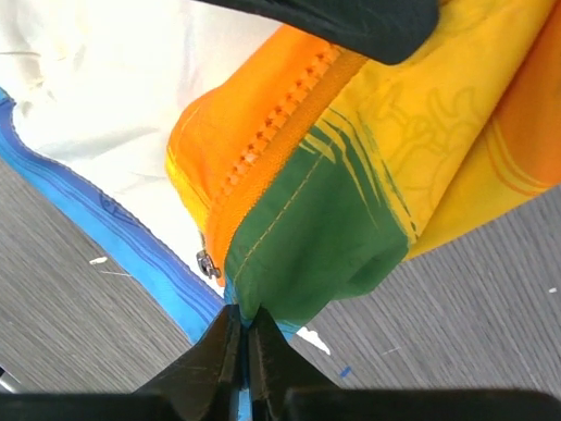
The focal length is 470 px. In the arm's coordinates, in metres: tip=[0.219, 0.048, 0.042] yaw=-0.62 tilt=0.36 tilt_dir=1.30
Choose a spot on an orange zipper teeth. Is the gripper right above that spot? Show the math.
Orange zipper teeth: at (336, 64)
Spot straight below the gripper: (255, 257)
Error right in the picture ≈ 0.021 m
Error up in the picture ≈ 0.077 m
Picture right, in the arm's axes = (cos(yaw), sin(yaw)) = (cos(-0.62), sin(-0.62)) = (0.814, -0.581)
Picture up, in the arm's axes = (-sin(yaw), cos(yaw)) = (0.581, 0.814)
Move = error right × picture right + error up × picture up = 0.021 × (0.814, -0.581) + 0.077 × (0.581, 0.814) = (0.062, 0.050) m
Target = tip + move = (0.219, 0.048) + (0.062, 0.050) = (0.281, 0.098) m
Distance to move = √(0.062² + 0.050²) = 0.080 m
Lined up (within 0.02 m)? 0.080 ≥ 0.02, so no
